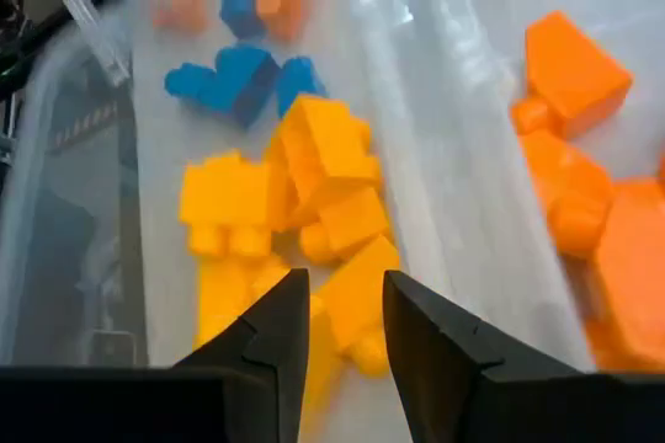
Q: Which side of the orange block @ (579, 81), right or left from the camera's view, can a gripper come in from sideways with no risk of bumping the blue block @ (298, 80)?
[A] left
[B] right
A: [B] right
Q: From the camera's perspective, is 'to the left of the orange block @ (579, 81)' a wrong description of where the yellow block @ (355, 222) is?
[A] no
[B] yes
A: [A] no
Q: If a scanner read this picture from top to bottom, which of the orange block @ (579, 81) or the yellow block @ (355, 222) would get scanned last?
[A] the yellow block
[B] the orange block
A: [A] the yellow block
